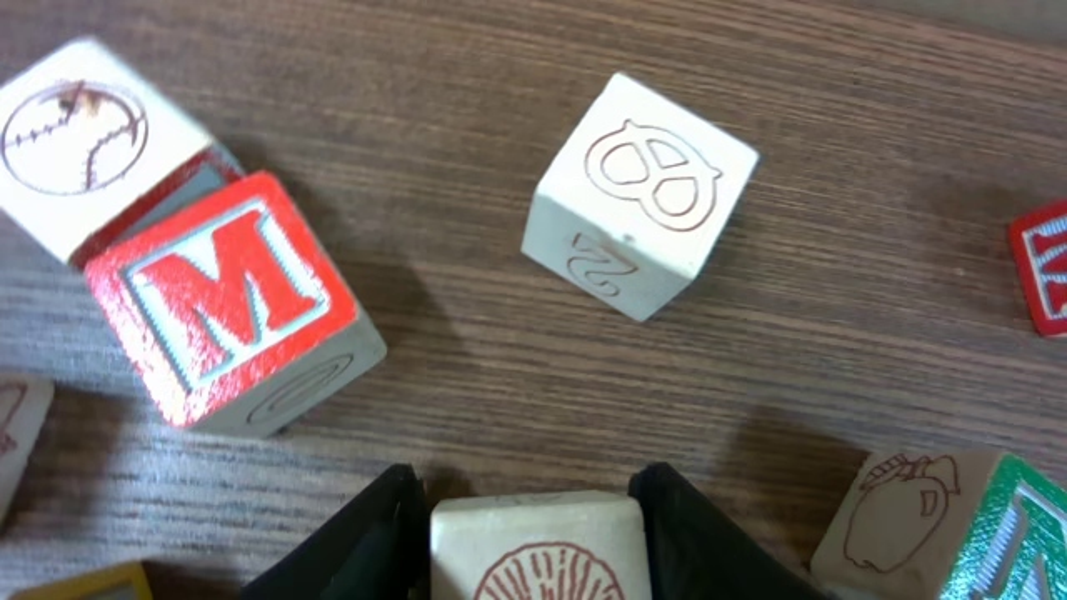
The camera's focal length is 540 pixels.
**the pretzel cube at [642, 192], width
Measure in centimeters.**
~3.1 centimeters.

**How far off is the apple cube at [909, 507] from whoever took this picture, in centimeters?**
~9.4 centimeters.

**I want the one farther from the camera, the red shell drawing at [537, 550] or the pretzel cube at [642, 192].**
The pretzel cube.

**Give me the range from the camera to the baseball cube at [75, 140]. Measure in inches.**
~3.4 inches.

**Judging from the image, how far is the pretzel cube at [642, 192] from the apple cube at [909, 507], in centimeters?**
~7.3 centimeters.

